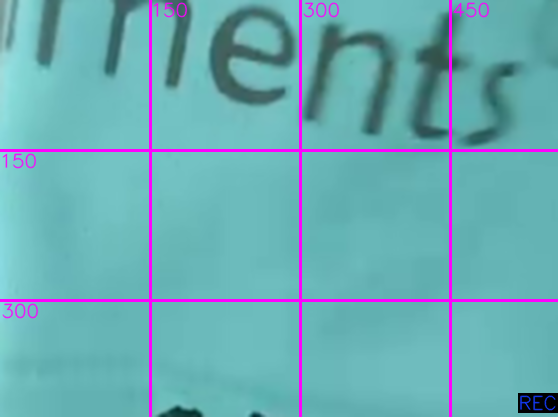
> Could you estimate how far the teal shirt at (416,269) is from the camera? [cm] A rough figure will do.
14
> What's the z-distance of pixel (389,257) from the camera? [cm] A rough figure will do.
14
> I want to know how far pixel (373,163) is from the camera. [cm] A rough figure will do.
13
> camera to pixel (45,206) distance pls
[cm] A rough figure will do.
14
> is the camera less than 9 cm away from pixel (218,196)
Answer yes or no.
No
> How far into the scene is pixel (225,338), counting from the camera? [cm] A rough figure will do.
14
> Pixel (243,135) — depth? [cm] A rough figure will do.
13
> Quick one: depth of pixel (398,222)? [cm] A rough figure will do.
14
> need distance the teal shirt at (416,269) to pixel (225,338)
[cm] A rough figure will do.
3
